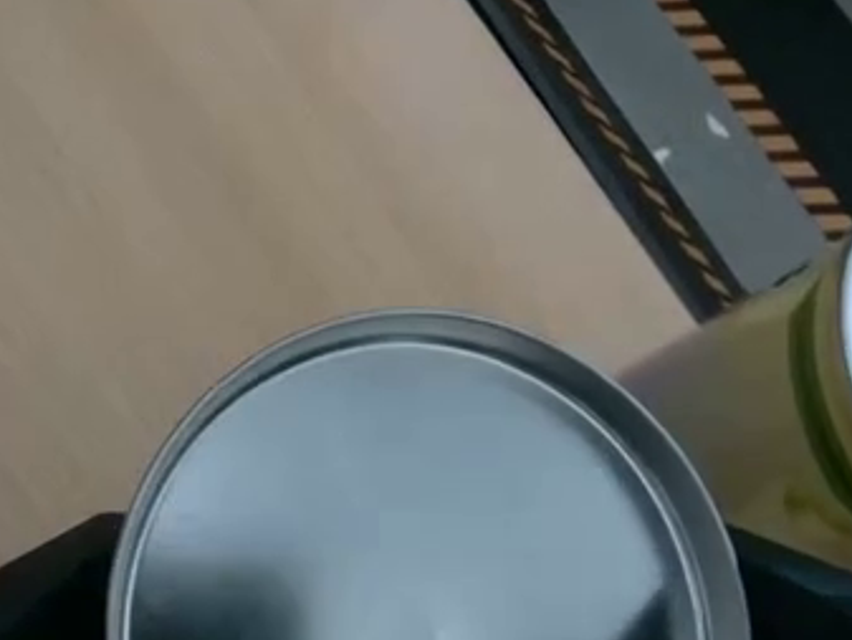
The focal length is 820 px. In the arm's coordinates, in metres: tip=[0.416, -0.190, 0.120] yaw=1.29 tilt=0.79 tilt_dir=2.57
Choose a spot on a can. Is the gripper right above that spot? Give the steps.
Can: pixel (428, 588)
Spot straight below the gripper: (413, 540)
Error right in the picture ≈ -0.006 m
Error up in the picture ≈ -0.009 m
Picture right, in the arm's axes = (cos(yaw), sin(yaw)) = (cos(1.29), sin(1.29)) = (0.277, 0.961)
Picture up, in the arm's axes = (-sin(yaw), cos(yaw)) = (-0.961, 0.277)
Move = error right × picture right + error up × picture up = -0.006 × (0.277, 0.961) + (-0.009) × (-0.961, 0.277) = (0.007, -0.008) m
New position = tip + move = (0.416, -0.190) + (0.007, -0.008) = (0.423, -0.198) m
Distance to move = √(0.007² + (-0.008)²) = 0.011 m
Lined up (within 0.02 m)? 0.011 < 0.02, so yes
